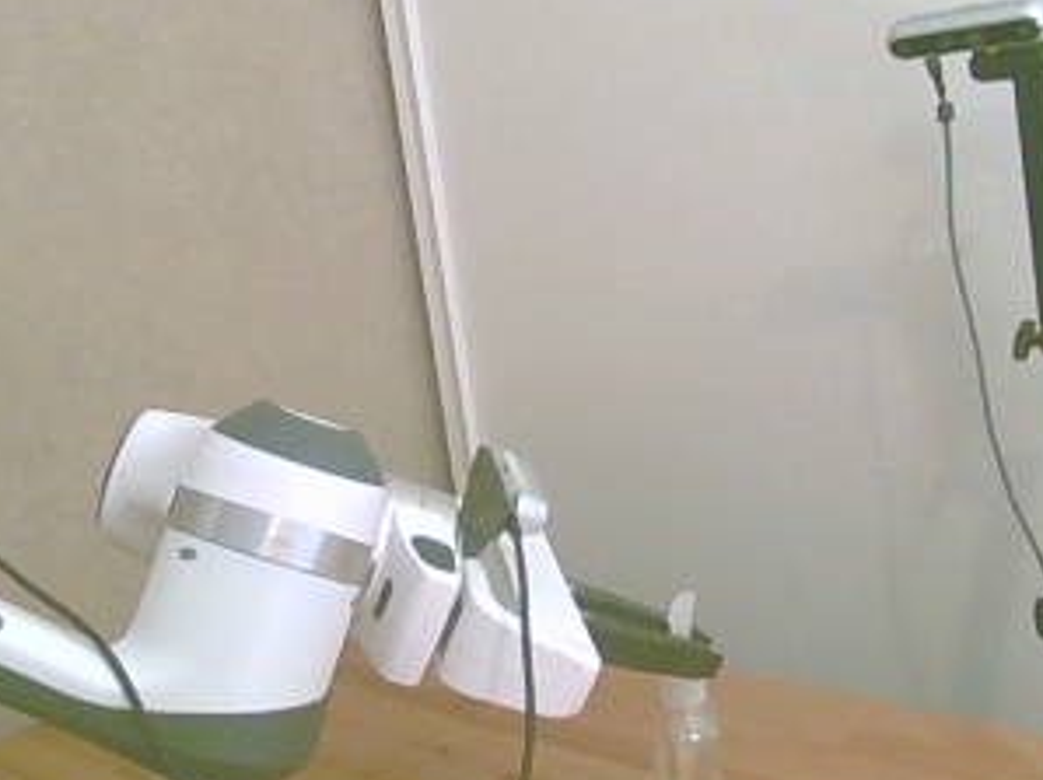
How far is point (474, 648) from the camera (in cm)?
67.9
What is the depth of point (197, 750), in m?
0.589
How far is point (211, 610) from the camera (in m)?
0.600
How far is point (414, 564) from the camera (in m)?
0.690
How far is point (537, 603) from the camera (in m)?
0.734
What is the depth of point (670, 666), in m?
0.787
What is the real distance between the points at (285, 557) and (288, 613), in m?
0.025
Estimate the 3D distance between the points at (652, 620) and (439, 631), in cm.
17.0
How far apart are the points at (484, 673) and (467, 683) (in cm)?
1.1
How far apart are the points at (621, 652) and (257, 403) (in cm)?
26.4
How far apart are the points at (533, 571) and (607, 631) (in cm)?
5.4
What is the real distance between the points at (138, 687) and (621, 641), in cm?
29.1
